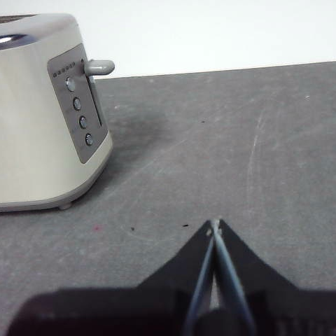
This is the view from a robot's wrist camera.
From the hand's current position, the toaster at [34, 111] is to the left.
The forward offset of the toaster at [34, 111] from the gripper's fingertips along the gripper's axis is 17.8 centimetres.
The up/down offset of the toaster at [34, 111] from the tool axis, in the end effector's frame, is 1.6 centimetres up.
